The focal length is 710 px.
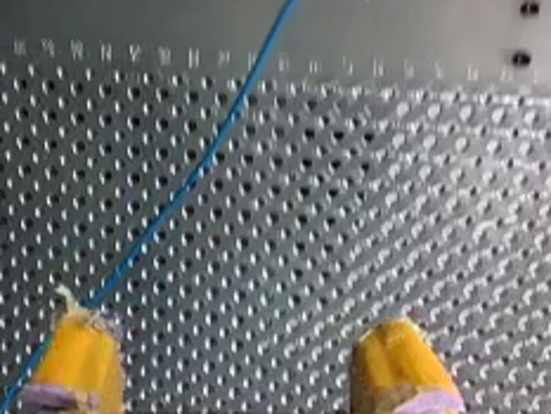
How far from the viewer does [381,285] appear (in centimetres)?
50.8

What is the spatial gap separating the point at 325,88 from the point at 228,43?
0.070 meters

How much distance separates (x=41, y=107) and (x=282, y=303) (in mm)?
220

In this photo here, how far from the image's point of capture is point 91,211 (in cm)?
50.6

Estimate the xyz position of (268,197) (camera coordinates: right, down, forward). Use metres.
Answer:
(-0.005, -0.007, 0.495)

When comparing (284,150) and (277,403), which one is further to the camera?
(277,403)

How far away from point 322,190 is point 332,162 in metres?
0.020

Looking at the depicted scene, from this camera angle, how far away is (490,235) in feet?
1.615

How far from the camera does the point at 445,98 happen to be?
1.540 feet

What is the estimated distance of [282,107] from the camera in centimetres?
47.8

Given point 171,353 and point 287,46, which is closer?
point 287,46

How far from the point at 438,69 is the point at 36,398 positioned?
40.2cm

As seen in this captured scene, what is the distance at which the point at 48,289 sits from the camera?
0.525m

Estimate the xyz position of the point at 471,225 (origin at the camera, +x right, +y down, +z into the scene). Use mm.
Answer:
(132, 13, 491)

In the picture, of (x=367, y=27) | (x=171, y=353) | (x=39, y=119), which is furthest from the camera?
(x=171, y=353)

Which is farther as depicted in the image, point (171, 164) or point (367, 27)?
point (171, 164)

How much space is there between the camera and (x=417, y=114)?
47.3 centimetres

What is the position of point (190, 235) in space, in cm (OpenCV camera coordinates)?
(-6.1, 2.0, 51.0)

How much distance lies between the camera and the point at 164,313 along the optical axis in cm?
52.7

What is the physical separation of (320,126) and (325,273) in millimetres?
106

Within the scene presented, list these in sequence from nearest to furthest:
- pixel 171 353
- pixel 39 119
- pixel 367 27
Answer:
pixel 367 27, pixel 39 119, pixel 171 353

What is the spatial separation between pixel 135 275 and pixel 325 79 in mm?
195

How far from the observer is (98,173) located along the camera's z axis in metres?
0.498
